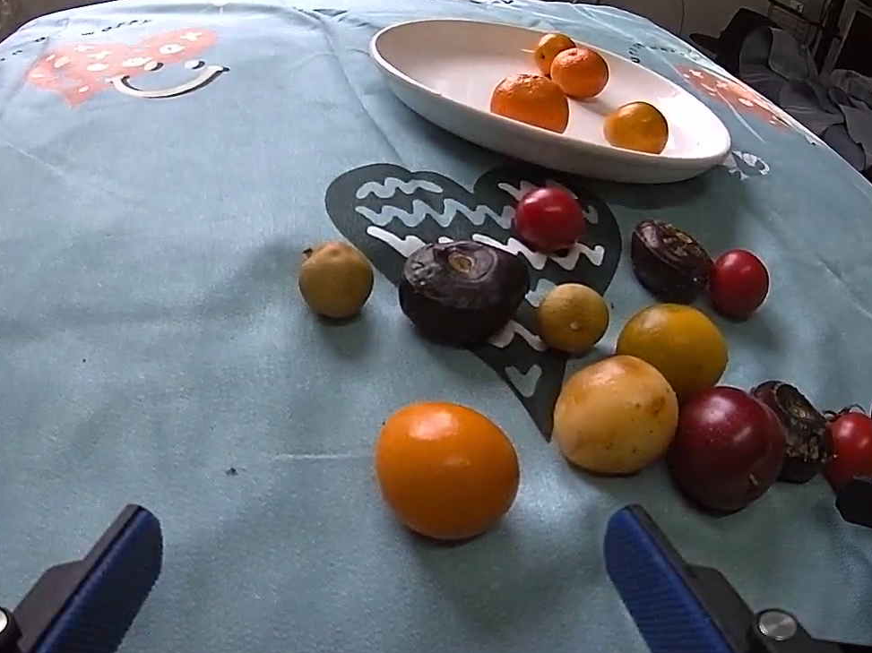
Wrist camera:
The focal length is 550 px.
- the orange fruit grasp width: 0.037 m.
- more distant: the light blue printed cloth or the orange fruit: The light blue printed cloth.
- the light blue printed cloth at [68, 322] ↔ the white oval plate at [436, 62] distance: 0.322 m.
- nearest pick (the dark red plum, the white oval plate): The dark red plum.
